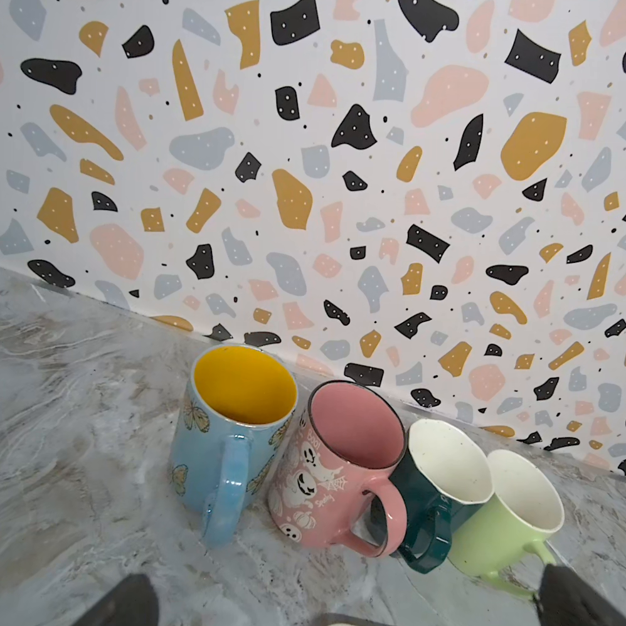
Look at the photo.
Q1. If the wrist camera were aimed at the pink mug near 321,503, which way should it pan to aim at the handle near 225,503, left or right?
1. right
2. left
A1. 2

Q2. If a tool must reach the pale green mug near 509,529 from the side not facing the blue mug near 241,391, is that right or left, from the camera's view?
1. left
2. right
A2. 2

Q3. If the photo were rotated 180 degrees, which side of the handle would the pale green mug near 509,529 be on, right or left?
1. left
2. right
A3. 1

